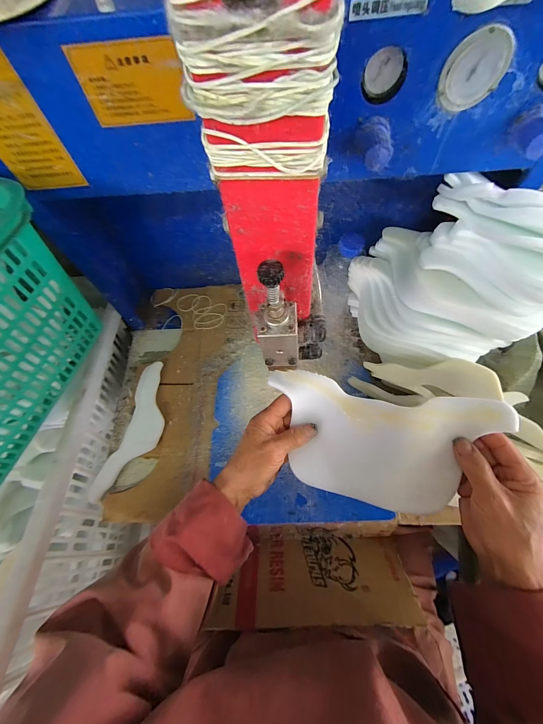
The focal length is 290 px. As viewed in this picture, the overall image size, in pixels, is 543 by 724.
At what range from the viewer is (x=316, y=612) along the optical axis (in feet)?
1.379

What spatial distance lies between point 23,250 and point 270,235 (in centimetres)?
32.5

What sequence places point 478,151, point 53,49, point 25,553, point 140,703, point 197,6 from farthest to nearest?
point 25,553 > point 478,151 > point 53,49 > point 140,703 > point 197,6

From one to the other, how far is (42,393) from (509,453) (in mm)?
587

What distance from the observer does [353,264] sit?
1.555ft

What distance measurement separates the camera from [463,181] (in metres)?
0.353

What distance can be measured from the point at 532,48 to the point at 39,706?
25.60 inches

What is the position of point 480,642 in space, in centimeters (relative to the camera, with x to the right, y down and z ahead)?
(20.4, 27.3, 28.2)

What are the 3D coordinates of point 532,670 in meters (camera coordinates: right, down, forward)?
(0.221, 0.261, 0.244)

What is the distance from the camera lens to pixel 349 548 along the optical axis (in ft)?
1.668

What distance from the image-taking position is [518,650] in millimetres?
253

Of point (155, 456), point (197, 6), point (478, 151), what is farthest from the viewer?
point (155, 456)

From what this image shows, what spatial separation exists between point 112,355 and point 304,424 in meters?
0.482

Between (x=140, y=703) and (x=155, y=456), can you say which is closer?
(x=140, y=703)

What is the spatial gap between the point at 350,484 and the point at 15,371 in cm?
44.0

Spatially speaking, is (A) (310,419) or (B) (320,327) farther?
(A) (310,419)

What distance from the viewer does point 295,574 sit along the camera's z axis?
1.532ft

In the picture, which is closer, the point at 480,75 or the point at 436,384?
the point at 480,75

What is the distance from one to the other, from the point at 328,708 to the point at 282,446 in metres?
0.210

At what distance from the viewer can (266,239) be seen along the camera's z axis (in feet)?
0.653

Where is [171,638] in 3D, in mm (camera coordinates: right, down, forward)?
(-100, 277, 289)

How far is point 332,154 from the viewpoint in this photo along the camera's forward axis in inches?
13.30

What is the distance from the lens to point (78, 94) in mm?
279
